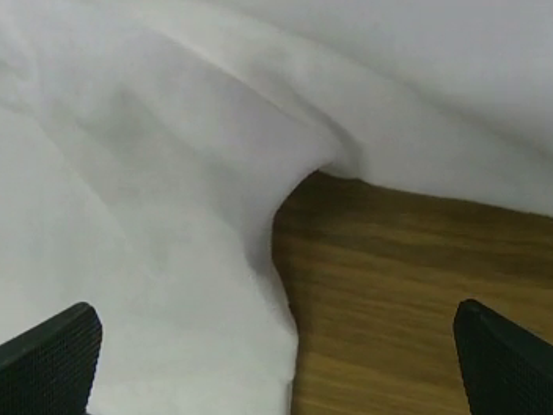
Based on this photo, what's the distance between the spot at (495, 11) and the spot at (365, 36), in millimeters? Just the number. 30
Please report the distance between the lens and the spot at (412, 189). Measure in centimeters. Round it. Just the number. 16
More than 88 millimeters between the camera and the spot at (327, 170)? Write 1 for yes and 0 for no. 1
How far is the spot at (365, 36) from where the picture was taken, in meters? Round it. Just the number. 0.15
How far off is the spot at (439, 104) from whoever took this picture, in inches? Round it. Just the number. 6
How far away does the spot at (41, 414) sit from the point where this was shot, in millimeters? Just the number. 116
